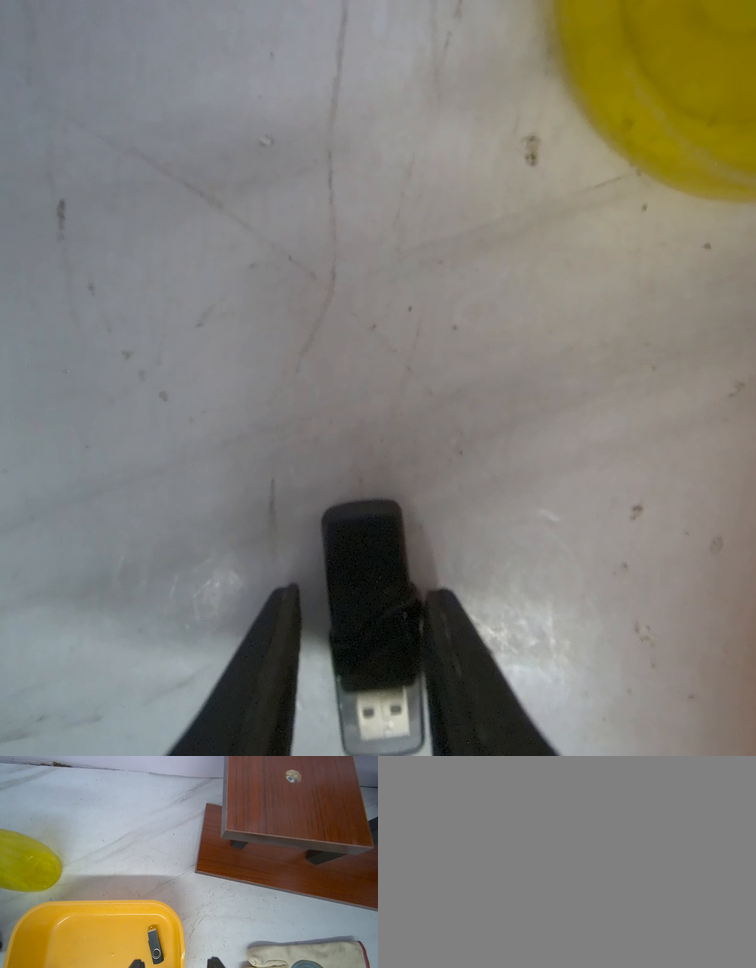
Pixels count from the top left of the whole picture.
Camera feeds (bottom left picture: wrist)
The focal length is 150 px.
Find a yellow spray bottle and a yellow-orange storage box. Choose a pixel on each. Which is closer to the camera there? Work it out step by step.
Yellow spray bottle: pixel (9, 859), depth ≈ 22.1 cm
Yellow-orange storage box: pixel (79, 958), depth ≈ 26.4 cm
Compare the depths: 22.1 < 26.4
Closer to the camera: yellow spray bottle
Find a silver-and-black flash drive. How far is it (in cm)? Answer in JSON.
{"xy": [155, 947], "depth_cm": 26.3}
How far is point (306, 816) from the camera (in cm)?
15.8
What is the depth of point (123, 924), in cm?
28.0
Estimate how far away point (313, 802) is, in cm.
16.3
